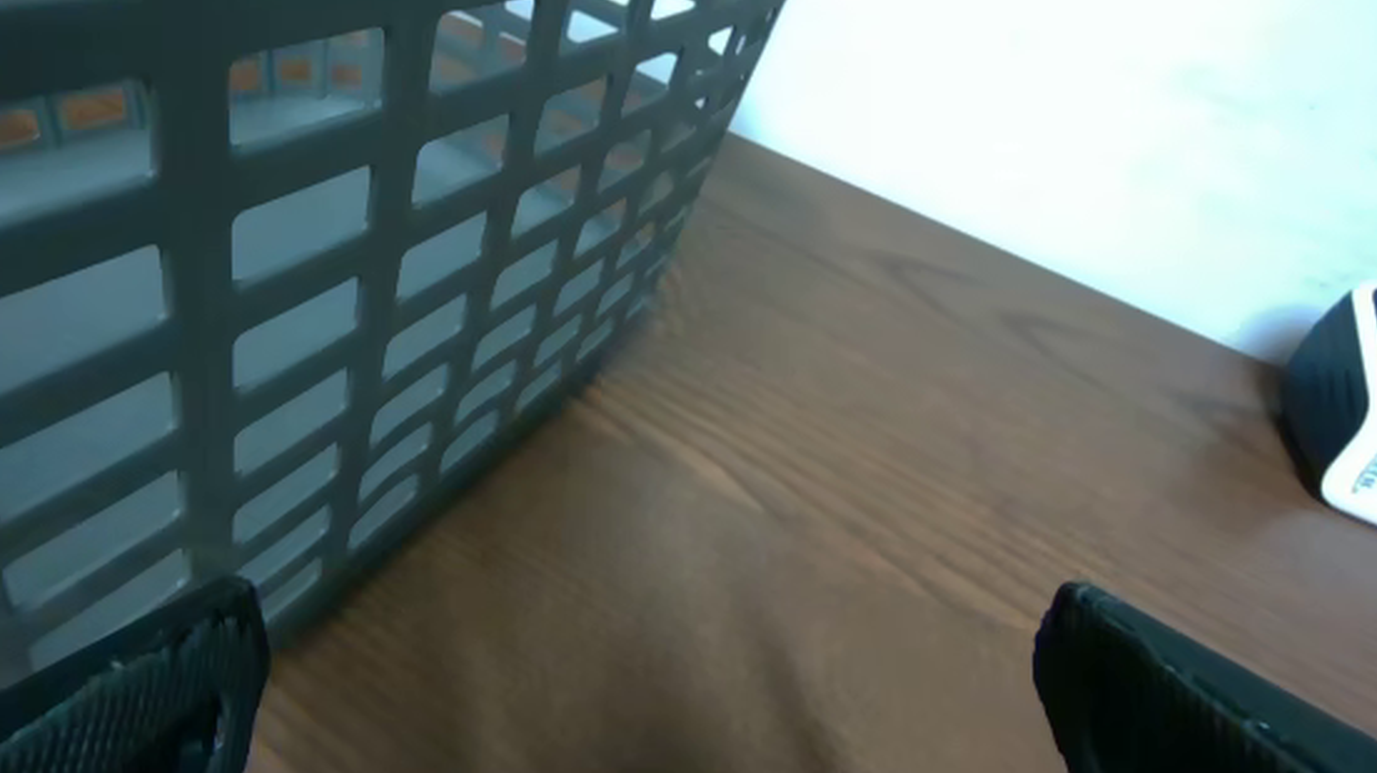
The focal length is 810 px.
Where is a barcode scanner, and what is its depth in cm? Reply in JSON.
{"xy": [1370, 410], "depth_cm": 40.3}
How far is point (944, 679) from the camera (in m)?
0.29
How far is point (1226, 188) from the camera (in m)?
0.50
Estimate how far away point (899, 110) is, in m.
0.56
